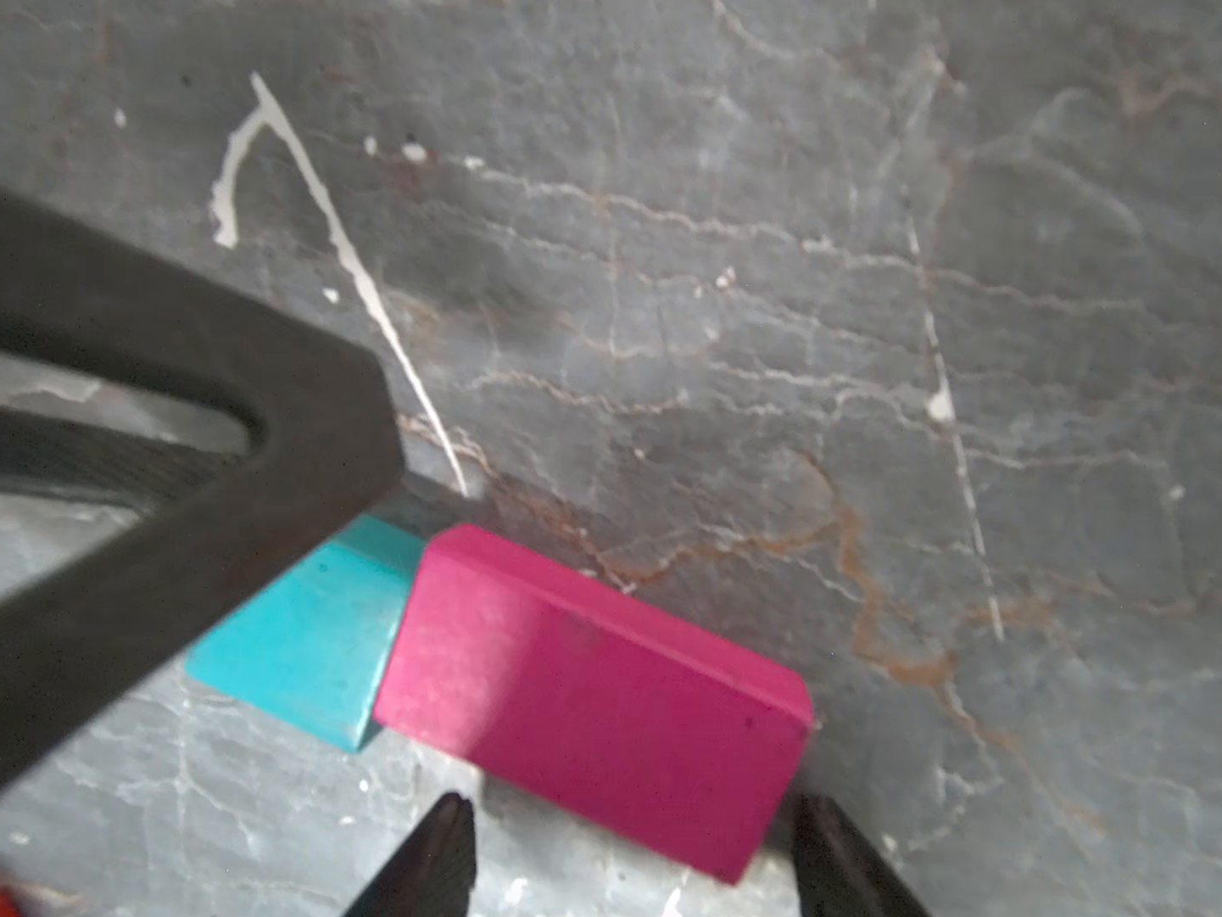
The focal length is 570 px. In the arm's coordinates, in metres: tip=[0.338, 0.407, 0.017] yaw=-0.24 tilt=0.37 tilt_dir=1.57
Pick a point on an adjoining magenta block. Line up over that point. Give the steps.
Adjoining magenta block: pixel (588, 699)
Going straight down, the gripper lands at: (650, 819)
Gap right in the image ≈ -0.008 m
Gap up in the image ≈ 0.024 m
Image right, in the arm's axes = (cos(yaw), sin(yaw)) = (cos(-0.24), sin(-0.24)) = (0.971, -0.238)
Image up, in the arm's axes = (-sin(yaw), cos(yaw)) = (0.238, 0.971)
Move = gap right × image right + gap up × image up = -0.008 × (0.971, -0.238) + 0.024 × (0.238, 0.971) = (-0.002, 0.025) m
Goal = tip + move = (0.338, 0.407) + (-0.002, 0.025) = (0.336, 0.432) m
Length of the move = √((-0.002)² + 0.025²) = 0.025 m
Lined up before moving (within 0.02 m)? 0.025 ≥ 0.02, so no
